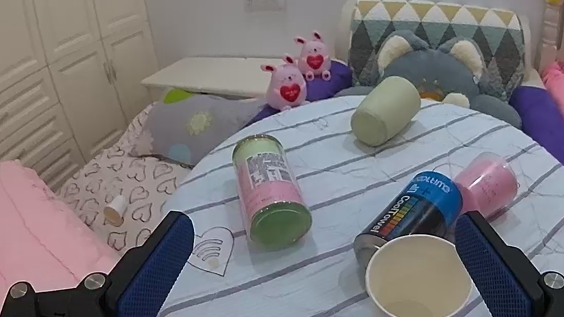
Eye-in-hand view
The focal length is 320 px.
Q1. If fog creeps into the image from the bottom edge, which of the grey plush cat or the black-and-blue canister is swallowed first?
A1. the black-and-blue canister

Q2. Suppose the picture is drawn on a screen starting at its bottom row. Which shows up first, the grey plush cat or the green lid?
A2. the green lid

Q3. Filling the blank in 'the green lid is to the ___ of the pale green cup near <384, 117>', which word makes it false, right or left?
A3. right

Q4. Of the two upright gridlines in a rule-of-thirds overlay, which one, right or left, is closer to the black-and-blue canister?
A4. right

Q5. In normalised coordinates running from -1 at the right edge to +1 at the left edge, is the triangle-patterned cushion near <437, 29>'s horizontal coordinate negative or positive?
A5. negative

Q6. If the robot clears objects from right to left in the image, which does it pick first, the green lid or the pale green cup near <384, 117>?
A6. the pale green cup

